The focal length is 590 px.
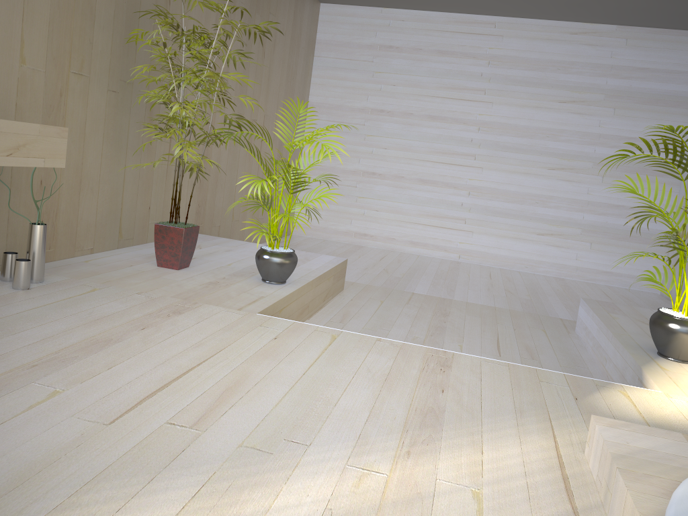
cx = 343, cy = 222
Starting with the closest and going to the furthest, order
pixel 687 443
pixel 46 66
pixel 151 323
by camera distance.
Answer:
pixel 687 443 → pixel 151 323 → pixel 46 66

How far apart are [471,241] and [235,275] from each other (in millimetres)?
4365

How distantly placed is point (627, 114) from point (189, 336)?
20.4 feet

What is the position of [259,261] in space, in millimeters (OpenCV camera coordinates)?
(-501, 230, 3537)

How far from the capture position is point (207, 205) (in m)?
5.30

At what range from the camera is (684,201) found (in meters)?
6.66

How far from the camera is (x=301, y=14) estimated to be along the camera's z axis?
698 cm

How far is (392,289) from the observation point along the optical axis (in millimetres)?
5188

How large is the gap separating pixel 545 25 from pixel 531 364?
4903 millimetres

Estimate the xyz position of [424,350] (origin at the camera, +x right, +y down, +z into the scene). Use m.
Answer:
(0.36, 0.57, 2.66)

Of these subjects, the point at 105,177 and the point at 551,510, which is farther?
the point at 105,177

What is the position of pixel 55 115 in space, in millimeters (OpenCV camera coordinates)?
(-1587, -589, 3272)

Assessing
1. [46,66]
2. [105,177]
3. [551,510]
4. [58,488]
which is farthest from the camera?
[105,177]

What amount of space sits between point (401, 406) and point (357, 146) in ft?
19.3

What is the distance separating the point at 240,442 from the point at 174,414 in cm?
24

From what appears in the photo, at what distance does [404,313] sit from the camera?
4400 millimetres

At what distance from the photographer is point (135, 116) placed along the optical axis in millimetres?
4013

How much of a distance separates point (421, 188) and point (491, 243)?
1103 millimetres

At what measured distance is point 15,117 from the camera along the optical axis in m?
2.99

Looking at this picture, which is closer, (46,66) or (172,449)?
(172,449)

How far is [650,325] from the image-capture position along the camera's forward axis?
3121 mm

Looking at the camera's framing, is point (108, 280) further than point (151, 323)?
Yes

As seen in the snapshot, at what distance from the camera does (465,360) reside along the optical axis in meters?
2.59
